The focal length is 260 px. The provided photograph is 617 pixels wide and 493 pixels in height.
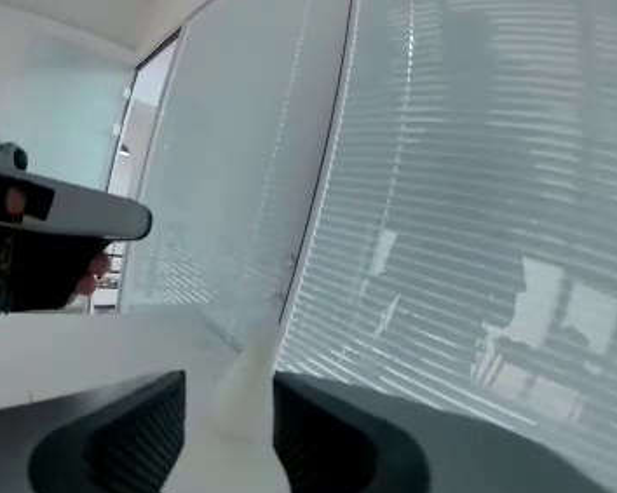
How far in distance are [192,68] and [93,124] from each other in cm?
122.9

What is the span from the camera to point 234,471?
0.971ft

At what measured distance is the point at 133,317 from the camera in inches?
24.39

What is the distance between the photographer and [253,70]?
79.9 centimetres

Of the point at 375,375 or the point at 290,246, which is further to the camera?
the point at 290,246

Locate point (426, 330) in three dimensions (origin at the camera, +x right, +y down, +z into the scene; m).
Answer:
(0.220, 0.151, 0.474)

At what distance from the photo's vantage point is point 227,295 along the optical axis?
0.774 meters

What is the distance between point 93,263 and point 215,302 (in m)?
0.700

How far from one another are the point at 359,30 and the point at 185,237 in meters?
0.889

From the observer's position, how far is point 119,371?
39.6 cm

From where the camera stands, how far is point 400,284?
511 millimetres

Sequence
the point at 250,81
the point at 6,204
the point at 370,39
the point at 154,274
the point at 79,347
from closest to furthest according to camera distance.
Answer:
the point at 6,204 → the point at 79,347 → the point at 370,39 → the point at 250,81 → the point at 154,274

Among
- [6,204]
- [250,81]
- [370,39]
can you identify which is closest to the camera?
[6,204]

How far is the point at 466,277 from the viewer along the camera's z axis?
0.447m

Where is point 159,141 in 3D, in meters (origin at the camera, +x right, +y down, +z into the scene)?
(-0.753, -0.557, 1.163)

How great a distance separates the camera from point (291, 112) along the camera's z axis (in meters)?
0.693

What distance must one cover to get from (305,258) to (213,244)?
0.373 meters

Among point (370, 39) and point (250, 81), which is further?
point (250, 81)

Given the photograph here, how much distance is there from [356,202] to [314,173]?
0.138 m

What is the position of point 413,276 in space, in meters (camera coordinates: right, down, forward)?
(0.200, 0.055, 0.498)

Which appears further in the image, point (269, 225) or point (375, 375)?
point (269, 225)

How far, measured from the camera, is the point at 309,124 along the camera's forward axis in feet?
2.163

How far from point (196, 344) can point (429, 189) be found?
64.7 cm
